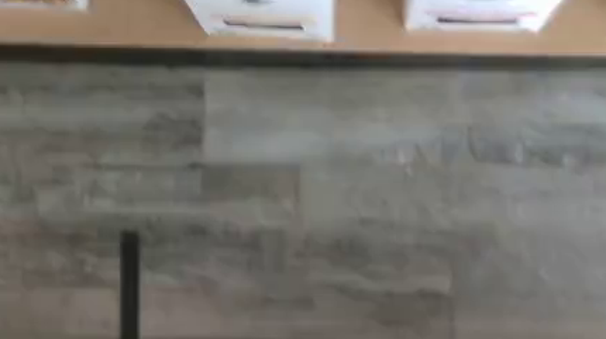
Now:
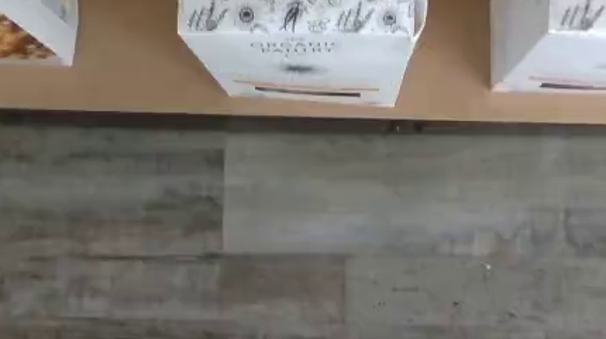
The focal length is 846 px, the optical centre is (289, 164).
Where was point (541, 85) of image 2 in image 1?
[437, 19]
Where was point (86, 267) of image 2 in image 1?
[96, 175]
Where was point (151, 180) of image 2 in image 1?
[147, 107]
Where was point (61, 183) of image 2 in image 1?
[76, 109]
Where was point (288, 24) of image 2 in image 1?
out of view
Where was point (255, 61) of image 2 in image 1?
out of view
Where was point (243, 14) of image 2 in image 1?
out of view
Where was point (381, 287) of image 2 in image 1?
[326, 188]
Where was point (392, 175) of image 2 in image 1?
[336, 102]
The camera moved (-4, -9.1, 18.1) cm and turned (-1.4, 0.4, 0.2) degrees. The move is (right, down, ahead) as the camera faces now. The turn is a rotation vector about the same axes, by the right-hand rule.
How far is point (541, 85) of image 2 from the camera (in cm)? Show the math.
In image 1: (437, 19)
Lens distortion: small
Without the rotation = (437, 19) rotated by (1.4, -0.4, -0.2) degrees = (431, -3)
Disparity in x = 431 - 541 = -110 px
Pixels from centre = 431 - 289 = 142 px
Depth = (focal length * move right - pixels from centre * move ahead) / disparity = (846 * (-4) - 142 * 18.1) / (-110) = (-3384 - 2570.2) / (-110) = -5954.2 / (-110) = 54.1 cm
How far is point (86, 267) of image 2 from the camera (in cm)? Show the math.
In image 1: (96, 175)
Lens distortion: small
Without the rotation = (96, 175) rotated by (1.4, -0.4, -0.2) degrees = (90, 155)
Disparity in y = 155 - 267 = -112 px
Pixels from centre = 155 - 164 = -9 px
Depth = (focal length * move down - pixels from centre * move ahead) / disparity = (846 * (-9.1) - (-9) * 18.1) / (-112) = (-7698.6 - (-162.9)) / (-112) = -7535.7 / (-112) = 67.3 cm
